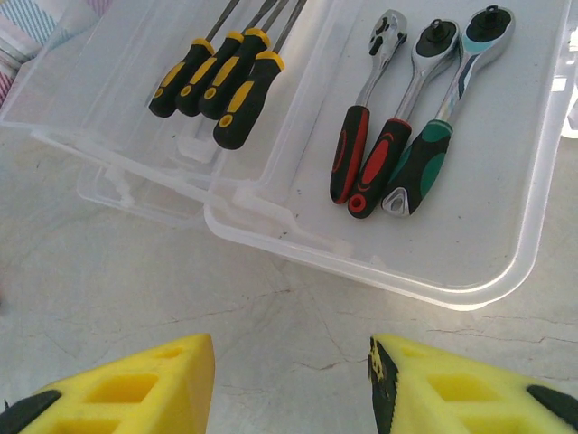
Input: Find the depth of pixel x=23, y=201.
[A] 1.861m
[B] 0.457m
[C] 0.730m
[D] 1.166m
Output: B
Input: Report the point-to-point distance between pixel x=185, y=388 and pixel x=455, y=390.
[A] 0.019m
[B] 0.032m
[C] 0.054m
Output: C
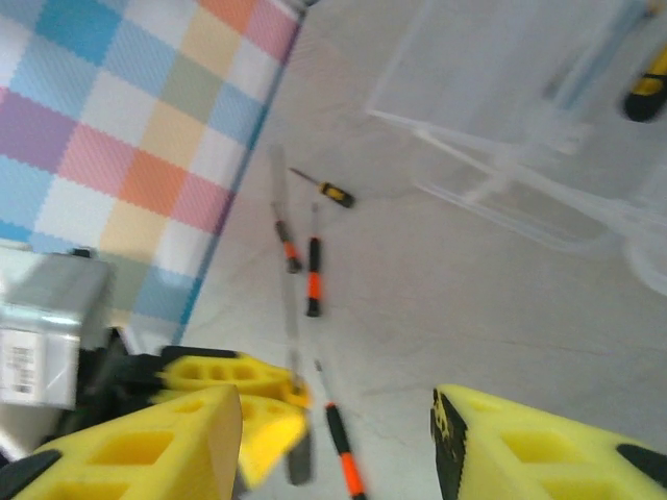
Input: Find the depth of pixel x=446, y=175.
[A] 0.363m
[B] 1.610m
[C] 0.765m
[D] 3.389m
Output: A
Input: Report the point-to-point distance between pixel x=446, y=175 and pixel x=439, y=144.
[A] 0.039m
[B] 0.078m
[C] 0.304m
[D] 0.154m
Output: D
